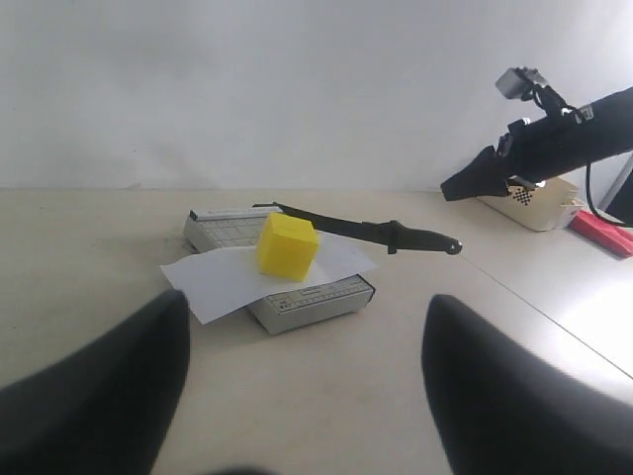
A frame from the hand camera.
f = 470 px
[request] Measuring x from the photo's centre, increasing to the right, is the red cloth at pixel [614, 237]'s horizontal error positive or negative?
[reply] Positive
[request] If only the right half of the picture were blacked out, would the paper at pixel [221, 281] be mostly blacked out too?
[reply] No
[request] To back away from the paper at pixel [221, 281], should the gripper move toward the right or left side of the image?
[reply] Right
